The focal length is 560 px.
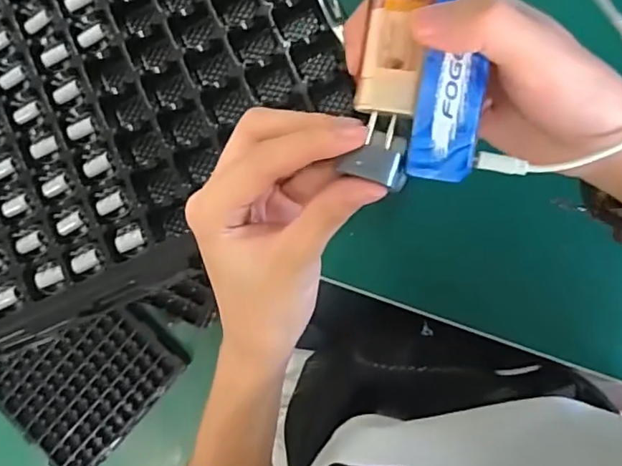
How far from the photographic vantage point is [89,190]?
0.421 metres

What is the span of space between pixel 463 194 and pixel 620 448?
187 millimetres

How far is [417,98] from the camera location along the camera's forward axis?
0.216 metres

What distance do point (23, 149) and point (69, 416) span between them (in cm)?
96.7

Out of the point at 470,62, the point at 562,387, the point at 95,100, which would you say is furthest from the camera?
the point at 562,387

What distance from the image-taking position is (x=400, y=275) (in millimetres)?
446

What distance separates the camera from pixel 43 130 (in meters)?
0.424

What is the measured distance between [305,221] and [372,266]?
0.683 feet

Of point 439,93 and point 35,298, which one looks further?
point 35,298

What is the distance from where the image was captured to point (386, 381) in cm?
45.1

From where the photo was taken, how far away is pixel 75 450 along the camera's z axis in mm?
1212

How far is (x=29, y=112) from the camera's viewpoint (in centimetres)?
42.6

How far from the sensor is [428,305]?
44.8cm

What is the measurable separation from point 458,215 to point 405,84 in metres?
0.244

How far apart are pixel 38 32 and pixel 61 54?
2.9cm

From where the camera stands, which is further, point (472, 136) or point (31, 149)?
point (31, 149)

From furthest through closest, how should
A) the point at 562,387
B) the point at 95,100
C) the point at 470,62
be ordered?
the point at 562,387, the point at 95,100, the point at 470,62

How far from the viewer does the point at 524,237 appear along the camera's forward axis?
1.425ft

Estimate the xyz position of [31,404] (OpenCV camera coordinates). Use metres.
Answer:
(-0.622, 0.375, 1.225)

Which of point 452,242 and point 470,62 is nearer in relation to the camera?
point 470,62

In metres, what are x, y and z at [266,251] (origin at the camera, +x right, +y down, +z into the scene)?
(-0.021, 0.007, 0.245)

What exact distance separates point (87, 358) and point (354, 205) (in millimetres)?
1142

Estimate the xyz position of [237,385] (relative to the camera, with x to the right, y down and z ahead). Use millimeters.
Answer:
(-37, 73, 279)
